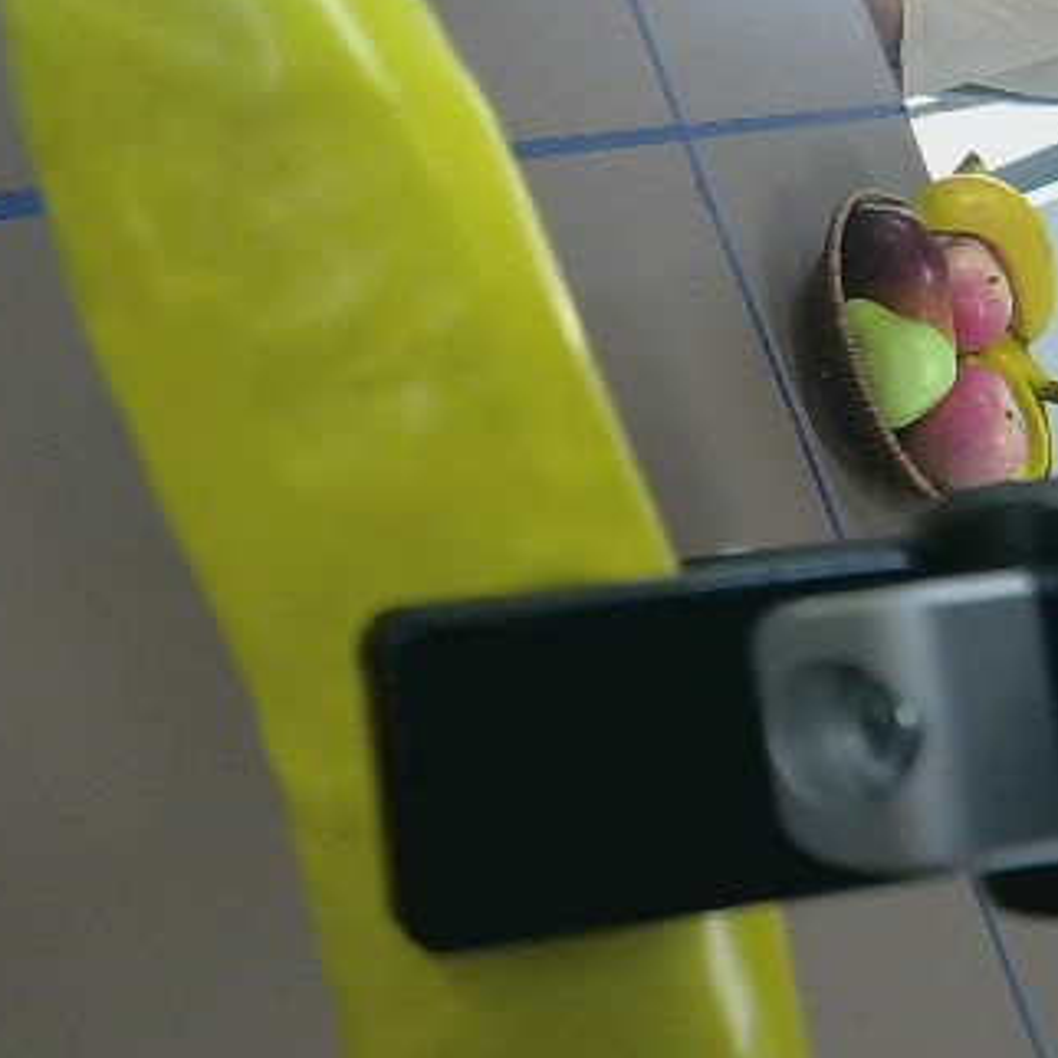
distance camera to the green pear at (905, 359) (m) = 0.95
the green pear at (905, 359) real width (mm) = 57
